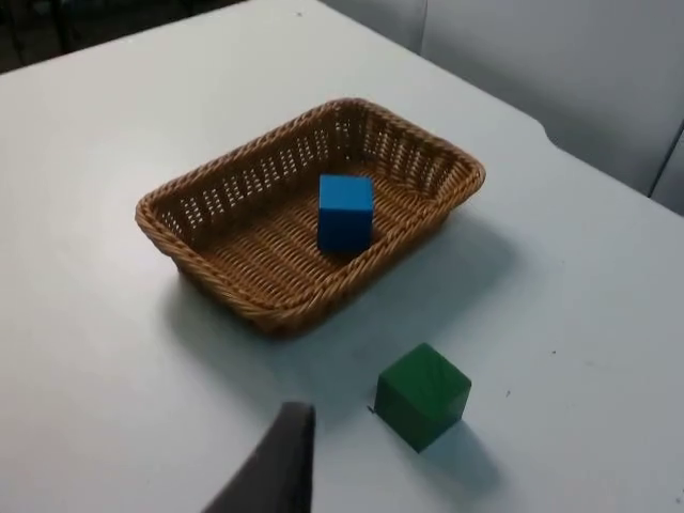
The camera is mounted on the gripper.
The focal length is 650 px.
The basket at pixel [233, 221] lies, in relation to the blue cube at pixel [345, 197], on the left side of it in the image.
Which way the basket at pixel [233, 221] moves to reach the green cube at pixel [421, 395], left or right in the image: right.
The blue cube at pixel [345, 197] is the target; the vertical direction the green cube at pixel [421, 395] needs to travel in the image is up.
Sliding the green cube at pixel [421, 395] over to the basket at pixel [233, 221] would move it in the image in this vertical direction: up.
